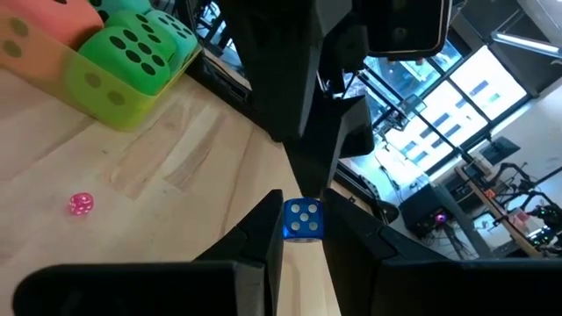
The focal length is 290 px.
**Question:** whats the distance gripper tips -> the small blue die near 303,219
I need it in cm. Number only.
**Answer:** 1.4

